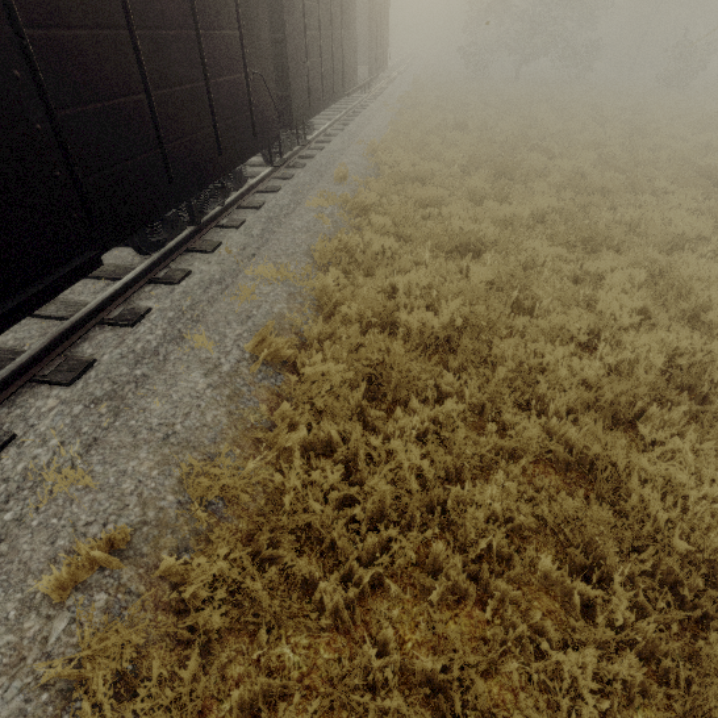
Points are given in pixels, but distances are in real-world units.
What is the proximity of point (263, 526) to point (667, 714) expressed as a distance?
294 cm

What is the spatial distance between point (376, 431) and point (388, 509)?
1.11 metres

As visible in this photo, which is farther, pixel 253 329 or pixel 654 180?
pixel 654 180

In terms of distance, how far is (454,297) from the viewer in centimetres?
565

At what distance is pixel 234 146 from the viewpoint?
6.15 m

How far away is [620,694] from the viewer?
264cm

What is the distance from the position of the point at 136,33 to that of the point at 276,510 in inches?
181

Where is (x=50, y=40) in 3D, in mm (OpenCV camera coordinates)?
(-2319, -2402, 3086)

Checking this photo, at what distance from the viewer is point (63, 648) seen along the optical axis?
260 cm

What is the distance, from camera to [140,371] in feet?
14.6

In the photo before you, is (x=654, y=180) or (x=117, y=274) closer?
(x=117, y=274)

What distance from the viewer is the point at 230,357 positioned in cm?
476

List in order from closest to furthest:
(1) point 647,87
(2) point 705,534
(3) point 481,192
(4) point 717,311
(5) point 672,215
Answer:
(2) point 705,534
(4) point 717,311
(5) point 672,215
(3) point 481,192
(1) point 647,87

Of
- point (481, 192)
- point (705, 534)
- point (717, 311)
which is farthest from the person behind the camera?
point (481, 192)

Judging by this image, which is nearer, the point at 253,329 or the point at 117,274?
the point at 253,329

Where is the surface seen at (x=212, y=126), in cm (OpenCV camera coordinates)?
(-194, -309, 547)

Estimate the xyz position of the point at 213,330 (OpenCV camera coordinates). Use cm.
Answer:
(-178, -36, 516)

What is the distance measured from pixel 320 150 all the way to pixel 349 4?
15.1ft

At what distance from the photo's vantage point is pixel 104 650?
2.51 meters

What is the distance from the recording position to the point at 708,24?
3290cm

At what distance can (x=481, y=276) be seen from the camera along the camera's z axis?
609cm

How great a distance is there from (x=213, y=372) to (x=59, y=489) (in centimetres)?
166
